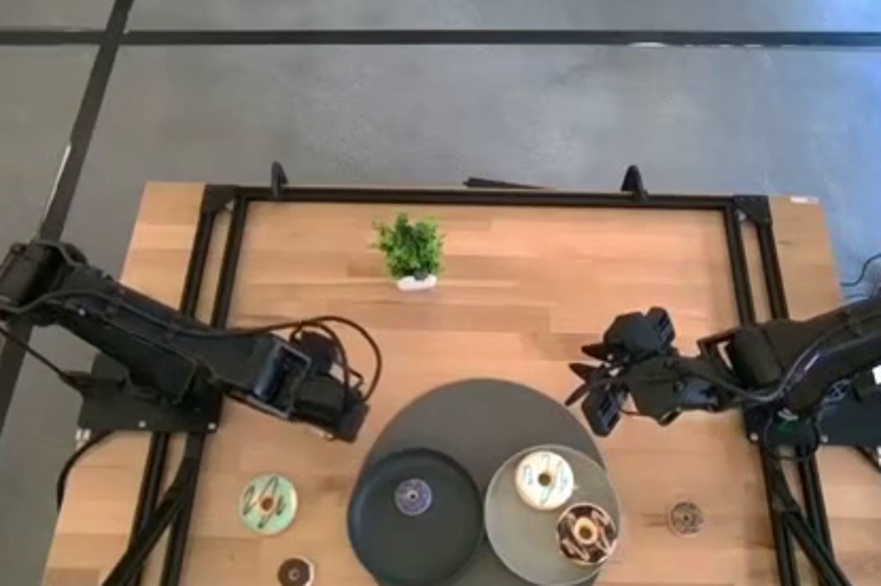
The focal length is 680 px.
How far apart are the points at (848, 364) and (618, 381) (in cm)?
29.9
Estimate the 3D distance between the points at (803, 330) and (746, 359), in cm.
6.5
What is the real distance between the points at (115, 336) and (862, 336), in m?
0.837
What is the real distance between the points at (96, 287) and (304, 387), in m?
0.236
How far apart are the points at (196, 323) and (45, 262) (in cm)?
16.7
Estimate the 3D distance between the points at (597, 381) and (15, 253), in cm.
65.4
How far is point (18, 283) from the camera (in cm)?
68.6
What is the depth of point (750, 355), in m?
0.705
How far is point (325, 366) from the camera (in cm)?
87.9
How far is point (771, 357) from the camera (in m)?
0.698
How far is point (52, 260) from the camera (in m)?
0.708
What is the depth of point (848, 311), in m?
0.695
